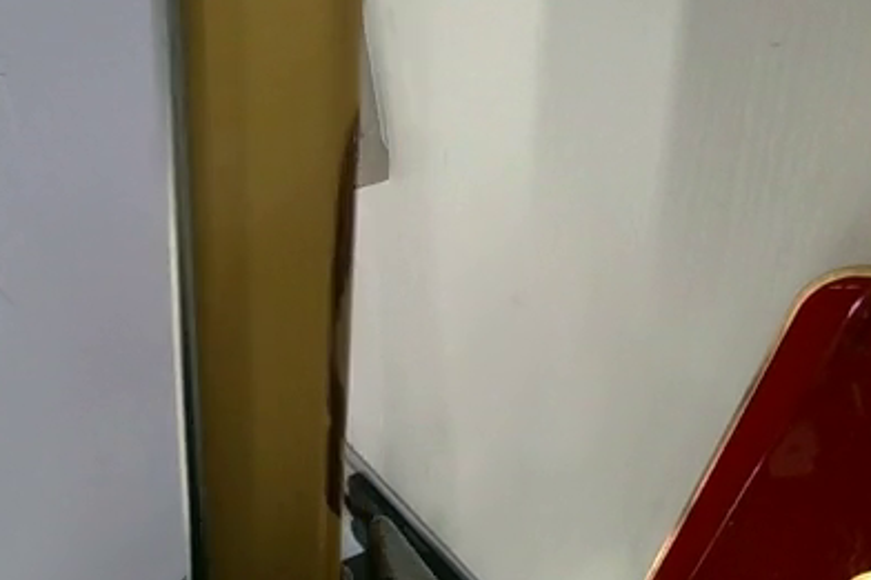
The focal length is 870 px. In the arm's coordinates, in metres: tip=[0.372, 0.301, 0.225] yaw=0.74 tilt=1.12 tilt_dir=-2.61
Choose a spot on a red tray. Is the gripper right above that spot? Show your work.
Red tray: at (856, 527)
Where the gripper would land: right of the image
Gap right in the image ≈ -0.009 m
Gap up in the image ≈ -0.108 m
Image right, in the arm's axes = (cos(yaw), sin(yaw)) = (cos(0.74), sin(0.74)) = (0.738, 0.674)
Image up, in the arm's axes = (-sin(yaw), cos(yaw)) = (-0.674, 0.738)
Move = gap right × image right + gap up × image up = -0.009 × (0.738, 0.674) + (-0.108) × (-0.674, 0.738) = (0.066, -0.086) m
Target = tip + move = (0.372, 0.301) + (0.066, -0.086) = (0.438, 0.215) m
Distance to move = √(0.066² + (-0.086)²) = 0.108 m
Lined up (within 0.02 m)? 0.108 ≥ 0.02, so no
